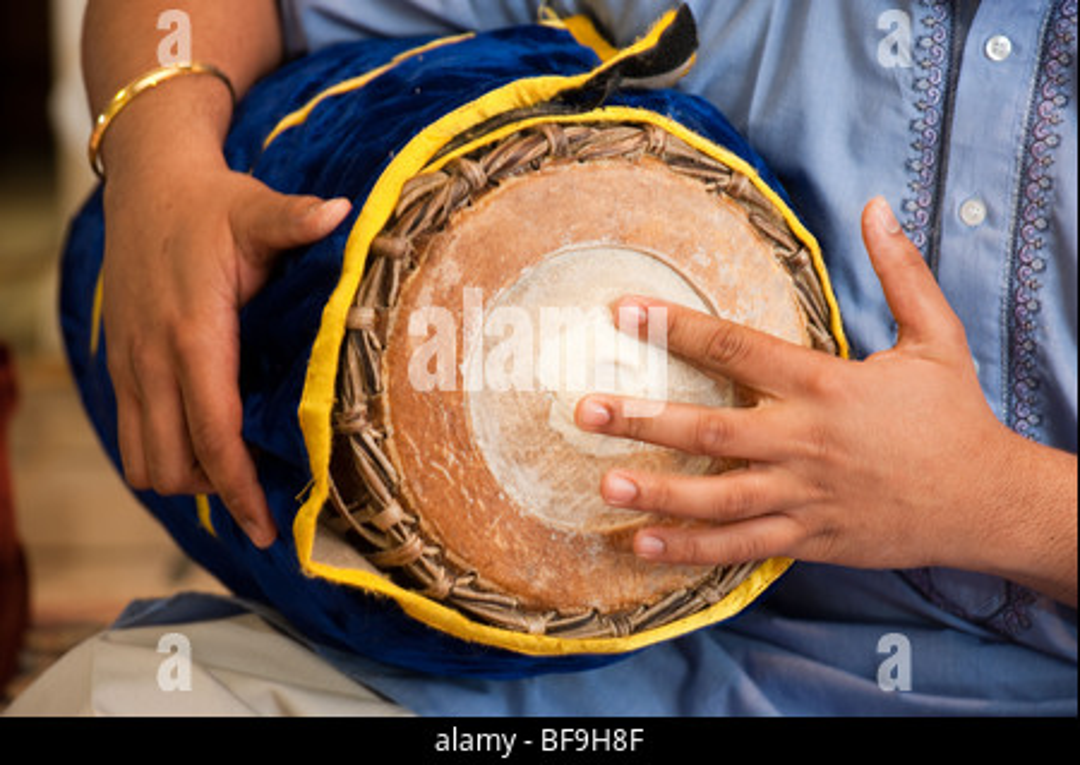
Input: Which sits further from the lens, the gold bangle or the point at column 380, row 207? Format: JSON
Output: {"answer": "gold bangle"}
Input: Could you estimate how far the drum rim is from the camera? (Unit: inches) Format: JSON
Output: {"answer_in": 24.5}
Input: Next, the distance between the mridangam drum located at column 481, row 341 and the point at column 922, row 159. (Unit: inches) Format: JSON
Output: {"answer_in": 7.8}
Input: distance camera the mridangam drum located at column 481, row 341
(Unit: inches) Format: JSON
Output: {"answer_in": 24.5}
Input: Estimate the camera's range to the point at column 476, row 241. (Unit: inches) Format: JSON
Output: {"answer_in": 24.7}
